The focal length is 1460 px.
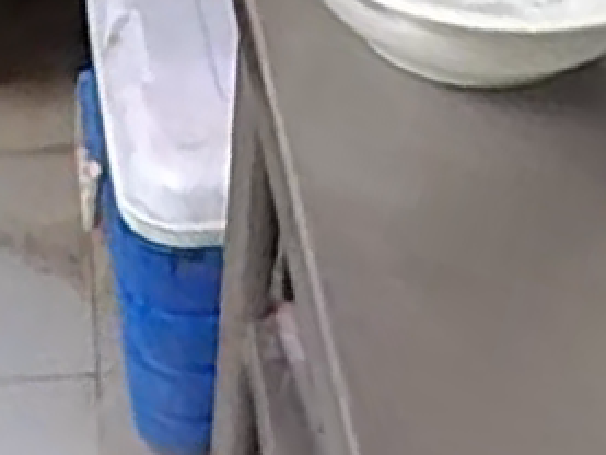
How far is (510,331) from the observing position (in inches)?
28.42

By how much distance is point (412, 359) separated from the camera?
74.6 cm

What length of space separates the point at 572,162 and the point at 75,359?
112.2cm

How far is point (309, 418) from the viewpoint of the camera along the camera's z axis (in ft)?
3.289

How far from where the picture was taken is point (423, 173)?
2.238 feet

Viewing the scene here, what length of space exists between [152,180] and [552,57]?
2.131ft

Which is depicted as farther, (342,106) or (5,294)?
(5,294)

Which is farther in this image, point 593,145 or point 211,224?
point 211,224

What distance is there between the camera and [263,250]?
110.8 centimetres

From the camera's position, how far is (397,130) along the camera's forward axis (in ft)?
2.264

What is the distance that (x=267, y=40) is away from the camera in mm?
731

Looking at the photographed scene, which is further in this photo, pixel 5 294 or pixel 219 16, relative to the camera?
pixel 5 294

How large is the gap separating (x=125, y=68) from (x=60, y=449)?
1.601 feet

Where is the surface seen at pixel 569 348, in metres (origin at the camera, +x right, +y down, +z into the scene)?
(0.127, 0.057, 0.711)

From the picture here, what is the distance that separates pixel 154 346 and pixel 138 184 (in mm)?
183

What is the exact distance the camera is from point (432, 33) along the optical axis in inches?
25.78

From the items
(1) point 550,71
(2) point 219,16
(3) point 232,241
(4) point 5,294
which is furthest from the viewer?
(4) point 5,294

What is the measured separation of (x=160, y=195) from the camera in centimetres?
125.4

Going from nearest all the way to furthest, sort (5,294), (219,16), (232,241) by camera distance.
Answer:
1. (232,241)
2. (219,16)
3. (5,294)

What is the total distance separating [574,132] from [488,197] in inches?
2.17

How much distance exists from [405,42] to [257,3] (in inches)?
3.71

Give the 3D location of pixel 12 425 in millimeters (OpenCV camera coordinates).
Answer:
(-331, 225, 1669)

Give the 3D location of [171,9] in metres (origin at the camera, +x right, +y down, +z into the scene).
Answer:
(-0.129, -0.214, 1.427)
